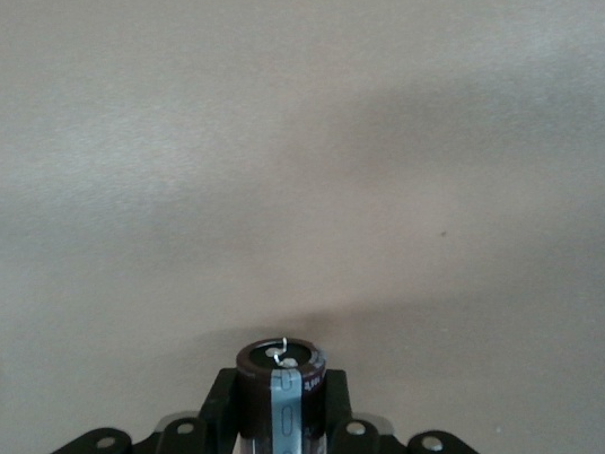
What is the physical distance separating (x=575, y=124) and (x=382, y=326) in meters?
0.104

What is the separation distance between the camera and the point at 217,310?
18.3 cm

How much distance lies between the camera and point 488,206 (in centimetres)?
16.5

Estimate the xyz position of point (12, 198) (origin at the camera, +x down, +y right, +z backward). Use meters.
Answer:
(-0.012, -0.120, -0.182)

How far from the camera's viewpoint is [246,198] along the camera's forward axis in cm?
17.3

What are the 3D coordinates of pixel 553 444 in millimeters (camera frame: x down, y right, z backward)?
(93, 108, -181)

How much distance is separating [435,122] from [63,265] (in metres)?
0.162

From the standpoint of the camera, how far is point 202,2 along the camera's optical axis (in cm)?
16.1

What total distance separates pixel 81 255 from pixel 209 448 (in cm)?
10.8

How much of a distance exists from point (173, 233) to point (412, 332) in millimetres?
106

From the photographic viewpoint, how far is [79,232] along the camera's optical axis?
18.2 centimetres

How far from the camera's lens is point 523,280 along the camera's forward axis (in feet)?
0.553

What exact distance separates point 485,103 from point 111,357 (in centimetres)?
18.6

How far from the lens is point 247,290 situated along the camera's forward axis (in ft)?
0.591

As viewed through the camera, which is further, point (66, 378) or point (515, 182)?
point (66, 378)

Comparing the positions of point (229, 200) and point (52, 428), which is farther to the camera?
point (52, 428)

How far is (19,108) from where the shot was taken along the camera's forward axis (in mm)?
175

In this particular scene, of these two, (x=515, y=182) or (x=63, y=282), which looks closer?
(x=515, y=182)

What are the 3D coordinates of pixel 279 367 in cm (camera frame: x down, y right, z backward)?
(4.6, -0.8, -14.2)

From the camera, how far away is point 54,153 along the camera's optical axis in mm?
177

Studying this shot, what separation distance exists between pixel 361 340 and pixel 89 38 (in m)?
0.158
